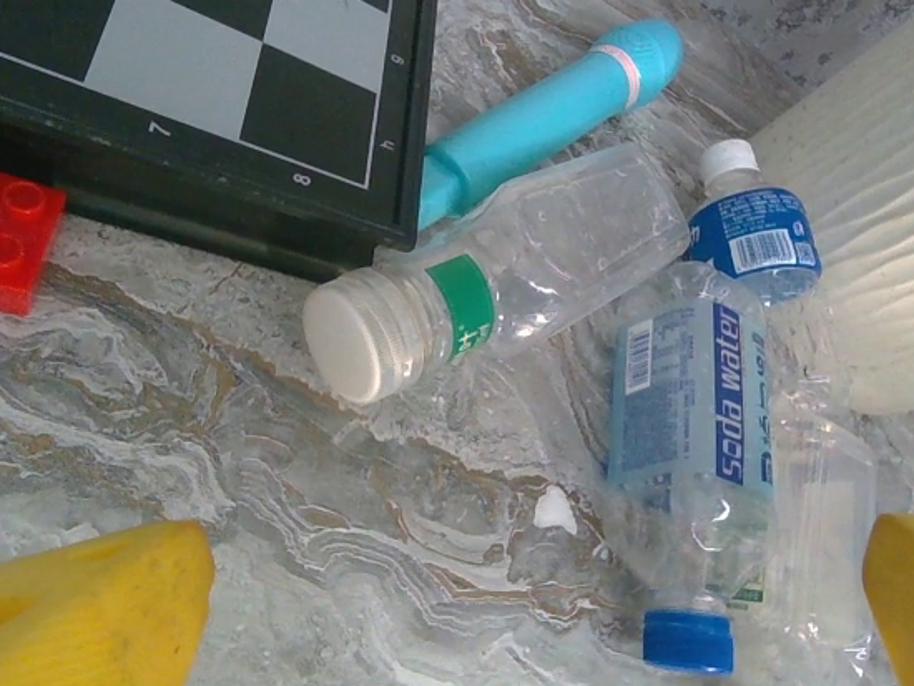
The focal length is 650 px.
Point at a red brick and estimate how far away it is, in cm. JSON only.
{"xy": [19, 233], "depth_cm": 16.7}
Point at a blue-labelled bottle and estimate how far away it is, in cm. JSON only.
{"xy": [751, 226], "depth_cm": 33.0}
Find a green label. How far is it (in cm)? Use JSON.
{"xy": [462, 303], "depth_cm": 20.9}
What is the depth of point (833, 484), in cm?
27.8
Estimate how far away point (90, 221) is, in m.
0.196
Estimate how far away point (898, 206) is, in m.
0.324
